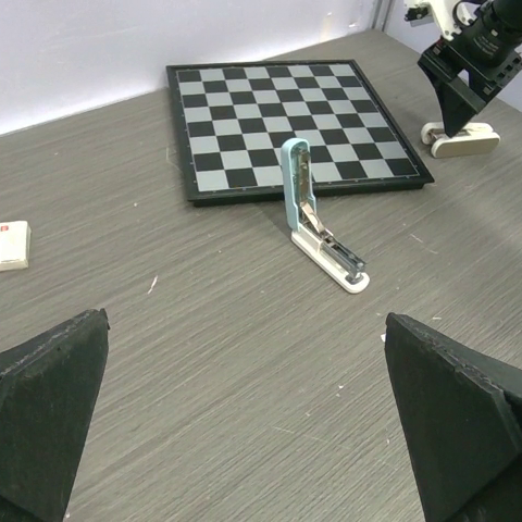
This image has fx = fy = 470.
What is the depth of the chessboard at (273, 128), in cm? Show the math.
Physical size ≈ 31.4 cm
Edges: (176, 136), (393, 119)
Size in the image = √((393 − 176)² + (136 − 119)²) = 218 px
Distance from the camera = focal length × physical size / size in the image = 470 × 31.4 / 218 = 67.7 cm
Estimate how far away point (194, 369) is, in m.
0.43
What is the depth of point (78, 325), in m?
0.13
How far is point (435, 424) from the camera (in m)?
0.11
